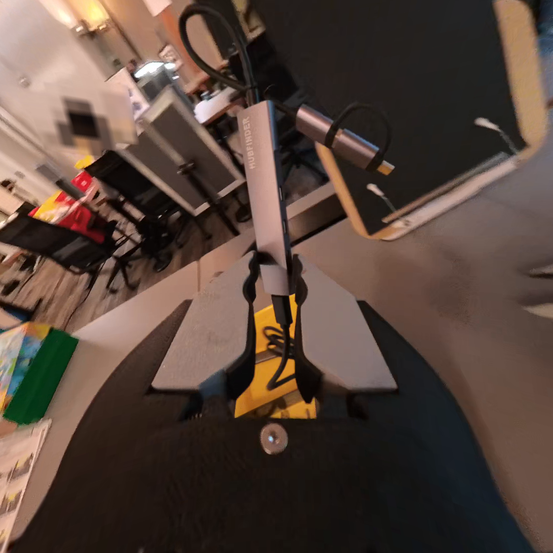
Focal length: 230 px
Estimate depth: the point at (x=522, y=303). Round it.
14in
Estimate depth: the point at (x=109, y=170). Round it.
67in
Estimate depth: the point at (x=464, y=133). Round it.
15in
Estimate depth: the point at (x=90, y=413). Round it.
2in
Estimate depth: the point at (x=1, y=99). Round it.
178in
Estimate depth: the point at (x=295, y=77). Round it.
14in
